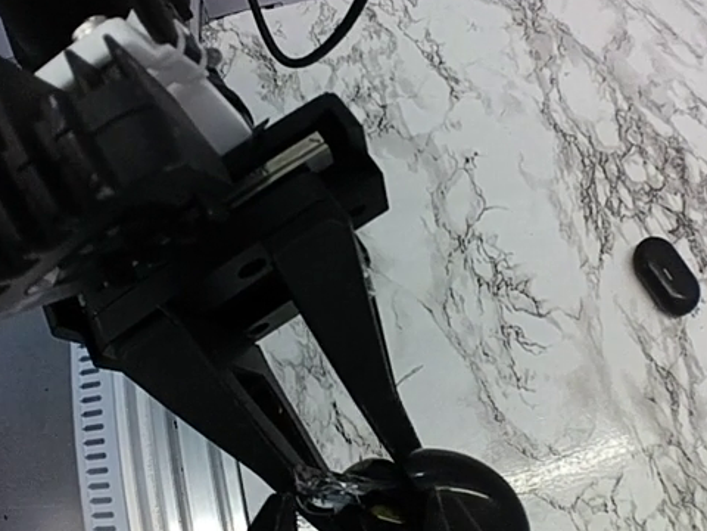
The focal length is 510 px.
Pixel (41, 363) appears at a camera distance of 35 cm.
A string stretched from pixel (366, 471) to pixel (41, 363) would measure 35 cm.
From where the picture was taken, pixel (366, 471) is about 12 cm away.
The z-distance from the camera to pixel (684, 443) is 30 cm.
